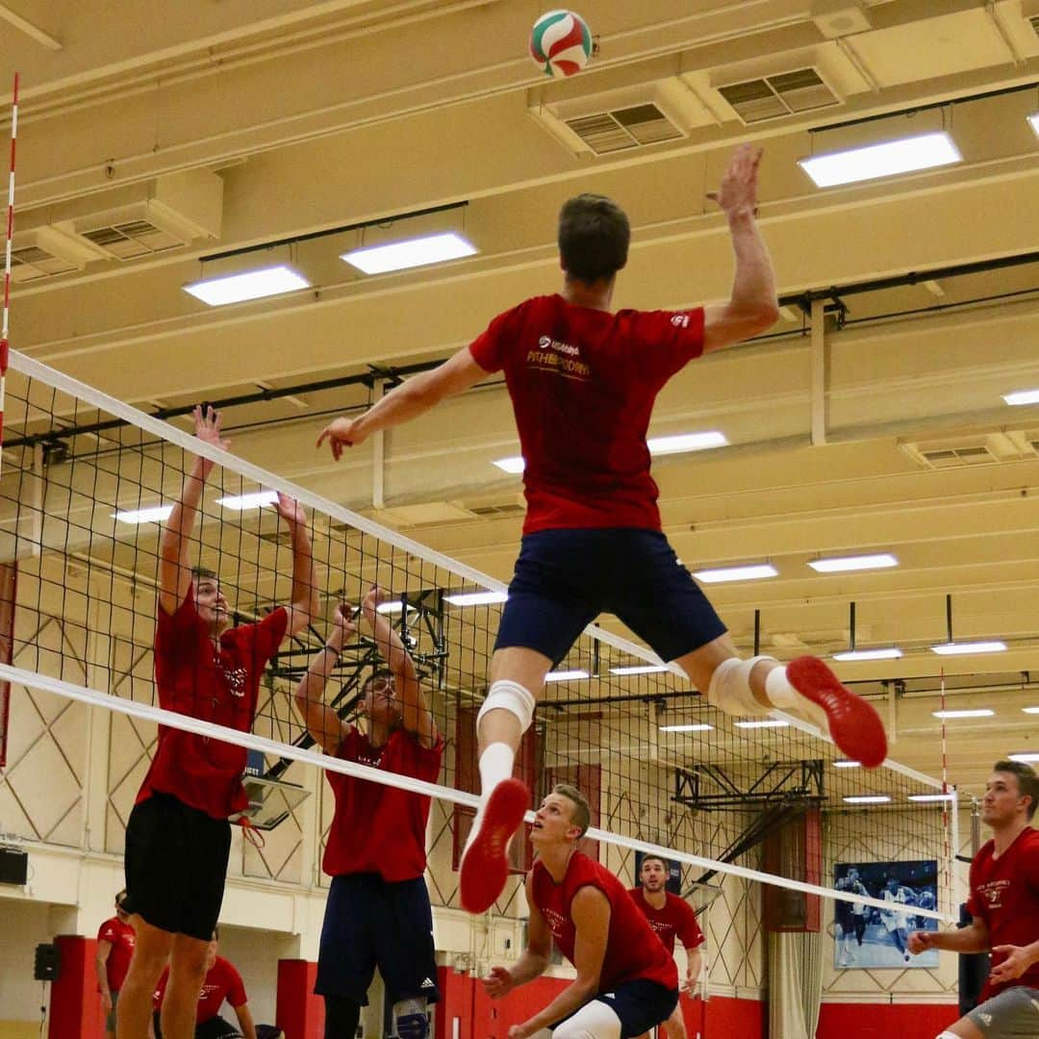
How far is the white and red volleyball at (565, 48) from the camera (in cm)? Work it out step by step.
Opposite edges: (560, 9), (560, 79)
Physical size: about 28.1 cm
Apparent size = 79 - 9 = 70 px
Focal length: about 1610 px
Depth = focal length * physical size / apparent size = 1610 * 28.1 / 70 = 646.3 cm
